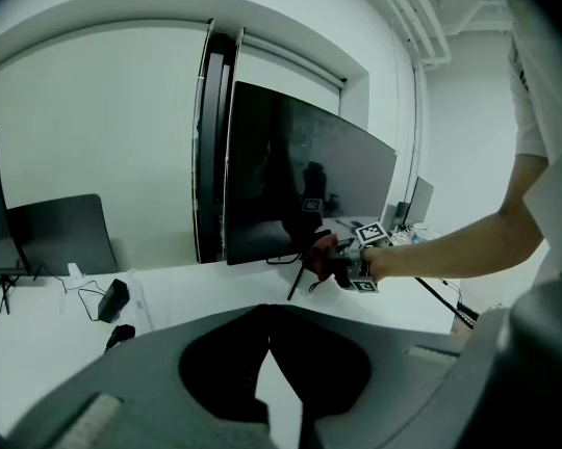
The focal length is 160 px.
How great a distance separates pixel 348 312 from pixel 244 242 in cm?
32.9

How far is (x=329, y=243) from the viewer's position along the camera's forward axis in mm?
439

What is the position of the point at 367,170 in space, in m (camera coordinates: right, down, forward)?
(0.277, -0.170, 0.457)

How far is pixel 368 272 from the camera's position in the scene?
32.7 cm

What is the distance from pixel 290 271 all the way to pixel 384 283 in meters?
0.35

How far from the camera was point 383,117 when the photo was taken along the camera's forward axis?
2.818ft

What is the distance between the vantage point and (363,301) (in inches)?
16.17

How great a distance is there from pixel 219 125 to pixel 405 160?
1.65 m

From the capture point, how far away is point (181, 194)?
21.59 inches

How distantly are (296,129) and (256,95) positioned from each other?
10.2 cm

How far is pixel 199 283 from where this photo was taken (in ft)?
1.26

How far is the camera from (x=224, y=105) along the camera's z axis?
576 mm

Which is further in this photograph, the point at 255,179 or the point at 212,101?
the point at 212,101

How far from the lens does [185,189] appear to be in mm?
551

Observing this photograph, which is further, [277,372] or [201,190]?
[201,190]

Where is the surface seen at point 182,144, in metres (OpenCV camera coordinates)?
(-0.367, -0.307, 0.493)

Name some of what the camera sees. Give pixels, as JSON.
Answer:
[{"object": "desk", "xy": [29, 350]}]

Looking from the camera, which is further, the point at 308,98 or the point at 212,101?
the point at 308,98
